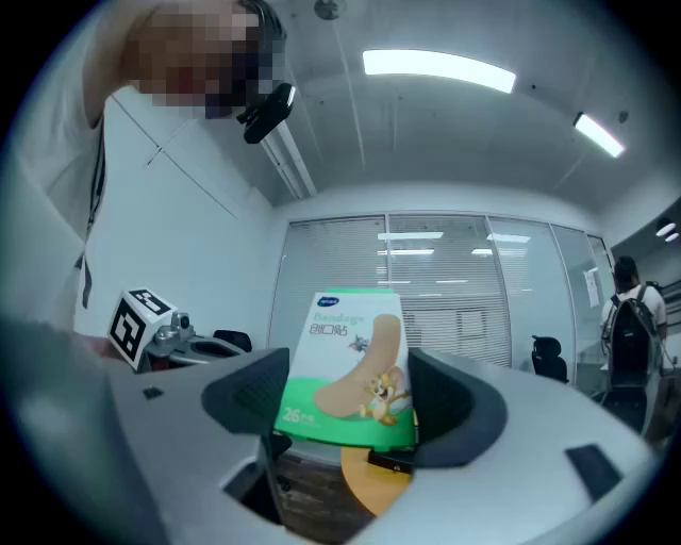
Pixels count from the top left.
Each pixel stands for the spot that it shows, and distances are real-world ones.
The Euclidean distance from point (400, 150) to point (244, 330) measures 2.81 m.
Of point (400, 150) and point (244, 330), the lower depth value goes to point (244, 330).
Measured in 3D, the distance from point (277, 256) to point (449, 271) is 1.65 m.
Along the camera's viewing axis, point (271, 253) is 1.65 m out.
